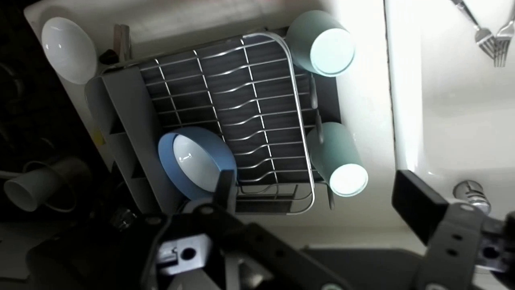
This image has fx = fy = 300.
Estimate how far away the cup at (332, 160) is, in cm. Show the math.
Physical size ≈ 7.0 cm
Edges: (315, 168), (357, 151)
Size in the image = sqrt((357 - 315)^2 + (168 - 151)^2) = 45 px
Distance from the camera = focal length * physical size / size in the image = 300 * 7.0 / 45 = 46.7 cm
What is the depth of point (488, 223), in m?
0.114
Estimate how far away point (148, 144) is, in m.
0.567
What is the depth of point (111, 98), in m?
0.491
